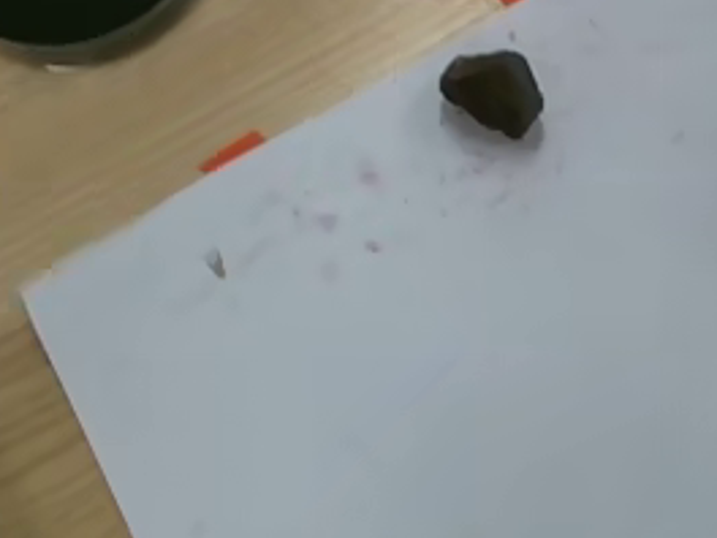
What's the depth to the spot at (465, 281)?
about 28.4 centimetres
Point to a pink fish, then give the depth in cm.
pink fish not found
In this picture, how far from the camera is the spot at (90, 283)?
about 29.4 centimetres
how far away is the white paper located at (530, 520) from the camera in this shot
about 26.0 centimetres
